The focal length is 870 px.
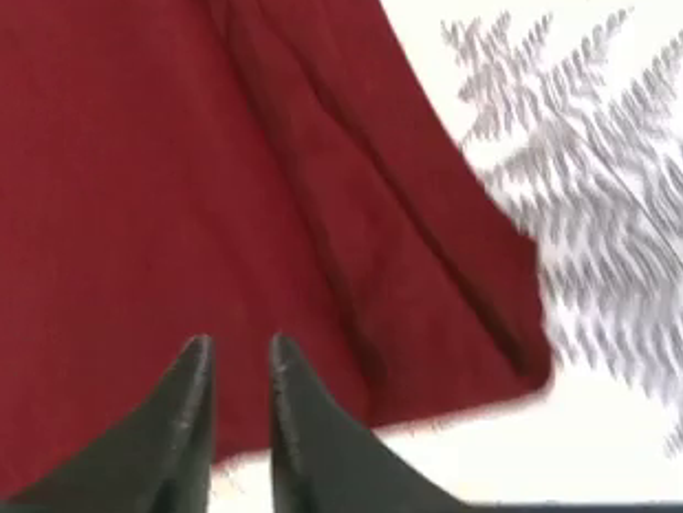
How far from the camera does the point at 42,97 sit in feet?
0.93

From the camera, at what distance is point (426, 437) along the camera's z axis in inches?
10.84

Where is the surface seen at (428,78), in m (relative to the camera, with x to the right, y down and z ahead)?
(0.026, -0.054, 0.264)

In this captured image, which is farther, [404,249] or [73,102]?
[73,102]

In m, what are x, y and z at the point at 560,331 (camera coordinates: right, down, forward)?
(0.063, 0.022, 0.259)

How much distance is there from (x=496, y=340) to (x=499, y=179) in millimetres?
47

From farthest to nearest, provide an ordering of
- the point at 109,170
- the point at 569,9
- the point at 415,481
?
the point at 109,170 → the point at 569,9 → the point at 415,481

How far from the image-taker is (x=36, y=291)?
0.928 feet

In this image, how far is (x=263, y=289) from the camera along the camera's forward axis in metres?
0.26

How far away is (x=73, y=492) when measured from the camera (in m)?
0.08

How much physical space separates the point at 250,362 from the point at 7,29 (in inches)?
5.59

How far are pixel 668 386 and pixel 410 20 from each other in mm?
129

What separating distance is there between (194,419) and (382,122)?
0.569 feet

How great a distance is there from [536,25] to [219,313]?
126 mm

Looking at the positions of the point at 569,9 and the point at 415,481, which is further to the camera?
the point at 569,9

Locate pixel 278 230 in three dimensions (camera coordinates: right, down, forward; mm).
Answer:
(-19, -8, 262)

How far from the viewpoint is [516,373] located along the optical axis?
257mm

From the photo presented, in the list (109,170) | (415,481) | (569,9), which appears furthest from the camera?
(109,170)

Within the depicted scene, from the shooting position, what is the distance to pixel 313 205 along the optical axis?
0.869ft

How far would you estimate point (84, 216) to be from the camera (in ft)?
0.91

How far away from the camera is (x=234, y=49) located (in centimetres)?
27.1

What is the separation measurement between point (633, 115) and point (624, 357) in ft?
0.22

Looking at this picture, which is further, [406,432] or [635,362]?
[406,432]
